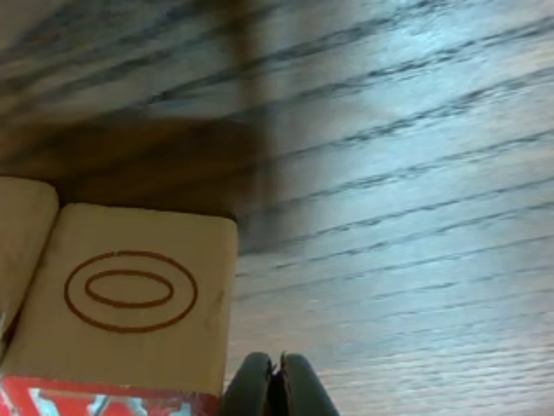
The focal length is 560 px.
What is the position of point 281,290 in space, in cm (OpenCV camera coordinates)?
(0.1, 1.6, 10.9)

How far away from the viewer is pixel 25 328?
0.077 m

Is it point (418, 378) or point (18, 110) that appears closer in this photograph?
point (18, 110)

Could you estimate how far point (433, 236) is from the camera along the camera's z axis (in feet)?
0.314

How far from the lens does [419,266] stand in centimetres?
10.2

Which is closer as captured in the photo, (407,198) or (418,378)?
(407,198)

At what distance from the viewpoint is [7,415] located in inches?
3.25

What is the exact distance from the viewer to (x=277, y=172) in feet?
0.279

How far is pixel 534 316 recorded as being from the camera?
0.376 ft

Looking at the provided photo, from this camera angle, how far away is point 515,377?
5.33 inches

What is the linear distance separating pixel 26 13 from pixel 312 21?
0.034 m

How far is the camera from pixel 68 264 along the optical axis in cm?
8.3

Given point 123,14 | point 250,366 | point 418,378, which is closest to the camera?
point 123,14

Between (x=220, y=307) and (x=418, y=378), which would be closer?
(x=220, y=307)

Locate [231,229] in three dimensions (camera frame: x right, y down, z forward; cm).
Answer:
(-0.7, 0.3, 9.2)

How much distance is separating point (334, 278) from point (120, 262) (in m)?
0.040

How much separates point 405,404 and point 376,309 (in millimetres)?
49

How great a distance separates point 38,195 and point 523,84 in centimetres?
7.1

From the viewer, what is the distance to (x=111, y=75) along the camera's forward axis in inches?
2.82

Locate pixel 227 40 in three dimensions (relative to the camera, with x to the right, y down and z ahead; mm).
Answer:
(-6, -20, 68)

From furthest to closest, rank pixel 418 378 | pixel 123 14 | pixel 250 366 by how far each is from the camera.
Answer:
pixel 418 378, pixel 250 366, pixel 123 14

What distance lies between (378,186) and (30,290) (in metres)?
0.053
